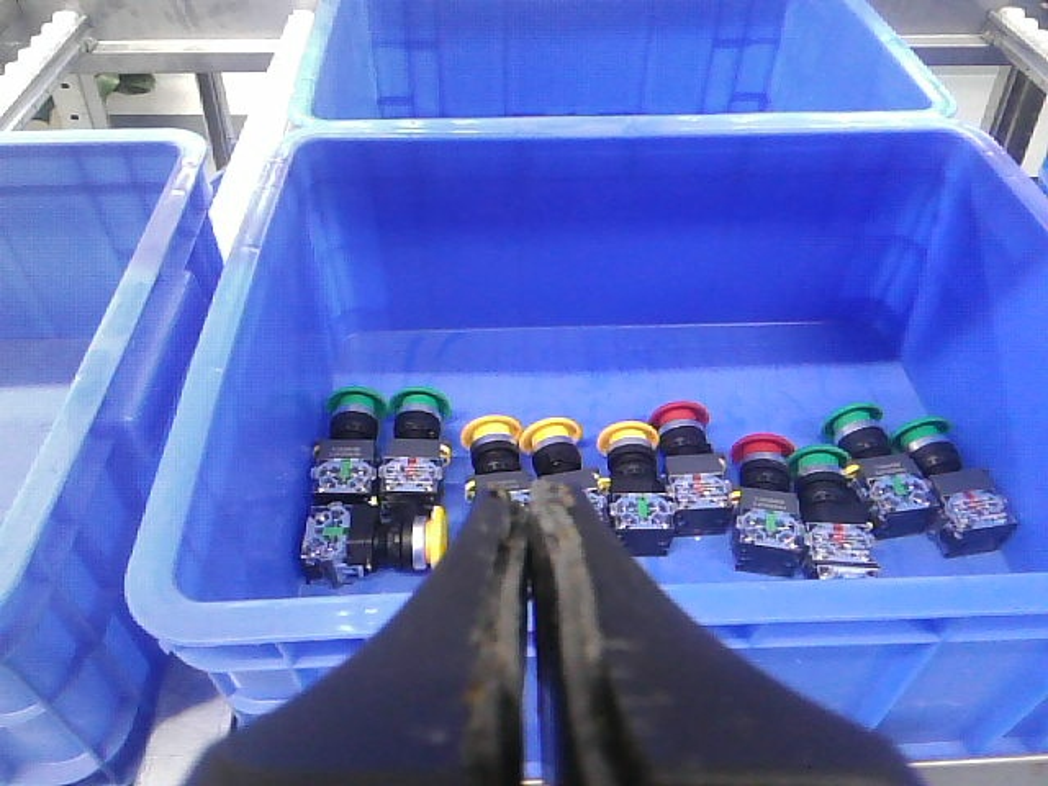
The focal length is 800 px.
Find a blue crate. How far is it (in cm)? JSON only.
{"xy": [383, 58], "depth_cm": 77.0}
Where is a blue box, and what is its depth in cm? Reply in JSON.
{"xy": [776, 274], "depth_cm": 56.7}
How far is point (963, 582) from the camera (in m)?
0.275
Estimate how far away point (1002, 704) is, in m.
0.343
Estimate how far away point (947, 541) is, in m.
0.452
